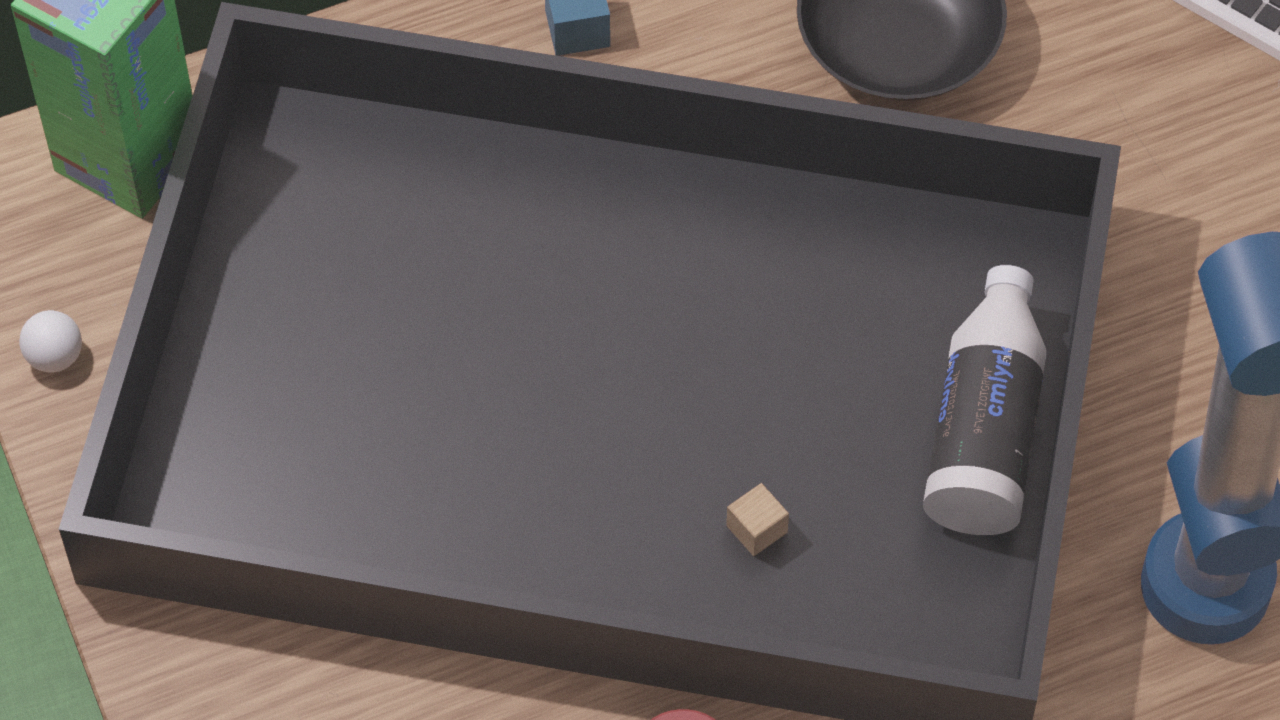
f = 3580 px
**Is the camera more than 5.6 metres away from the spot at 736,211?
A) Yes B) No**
B)

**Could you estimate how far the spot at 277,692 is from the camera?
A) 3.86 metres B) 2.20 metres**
B)

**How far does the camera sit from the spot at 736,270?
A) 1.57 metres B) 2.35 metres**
B)

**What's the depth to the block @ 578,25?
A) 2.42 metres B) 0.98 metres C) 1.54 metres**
A)

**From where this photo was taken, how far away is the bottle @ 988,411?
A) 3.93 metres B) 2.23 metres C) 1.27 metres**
B)

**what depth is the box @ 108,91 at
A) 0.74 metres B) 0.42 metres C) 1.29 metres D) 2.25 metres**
D)

